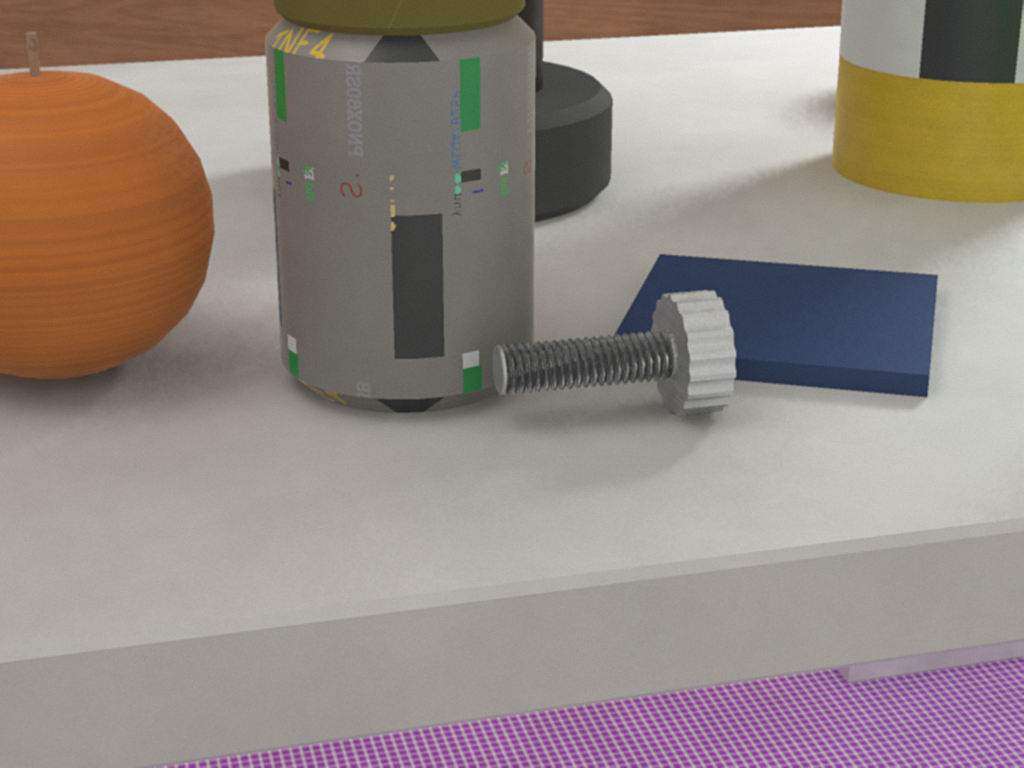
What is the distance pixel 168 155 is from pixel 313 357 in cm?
5.9

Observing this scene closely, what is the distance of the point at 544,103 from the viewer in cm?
56.9

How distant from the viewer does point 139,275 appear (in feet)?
1.355

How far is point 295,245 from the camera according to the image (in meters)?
0.412

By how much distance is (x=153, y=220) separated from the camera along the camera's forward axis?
16.28 inches

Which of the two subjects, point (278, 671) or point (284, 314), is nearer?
point (278, 671)

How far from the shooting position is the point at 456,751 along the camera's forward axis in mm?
1774

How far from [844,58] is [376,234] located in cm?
26.7

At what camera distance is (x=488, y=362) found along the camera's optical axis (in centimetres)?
41.9

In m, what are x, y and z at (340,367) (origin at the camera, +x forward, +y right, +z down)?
(0.415, -0.040, -0.004)

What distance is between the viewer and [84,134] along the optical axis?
0.408 m

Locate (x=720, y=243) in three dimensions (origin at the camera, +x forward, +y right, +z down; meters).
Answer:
(0.547, 0.064, -0.043)

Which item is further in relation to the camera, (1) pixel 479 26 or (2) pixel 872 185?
(2) pixel 872 185

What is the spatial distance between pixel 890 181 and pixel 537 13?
132mm

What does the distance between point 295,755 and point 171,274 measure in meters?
1.410

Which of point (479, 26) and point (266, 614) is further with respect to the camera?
point (479, 26)

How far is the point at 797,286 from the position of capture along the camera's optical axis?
19.32 inches
